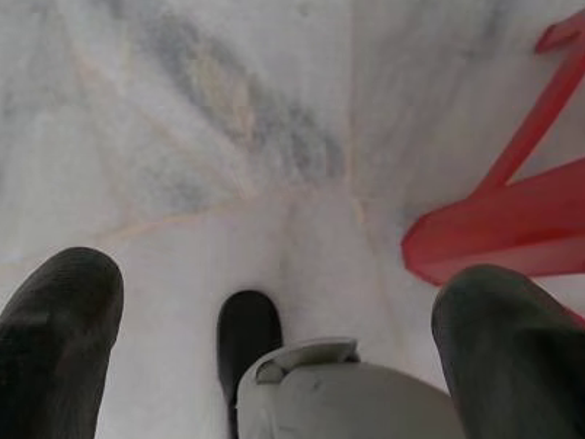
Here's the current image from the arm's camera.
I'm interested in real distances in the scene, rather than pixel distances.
Length of the straight line joining pixel (265,188) and pixel (251,167)?
28 mm
Distance of pixel (473,218) from the lens?
551 mm
Determine whether pixel (550,361) is positioned farther from the camera than pixel (251,167). Answer yes or no.
no
Estimate the distance that separates pixel (550,361) and pixel (306,435).
154 mm
is pixel (265,188) nearer to camera compared to pixel (306,435)
Answer yes or no.
no
Using depth, how far is pixel (184,307) from pixel (473,218)?
312 mm
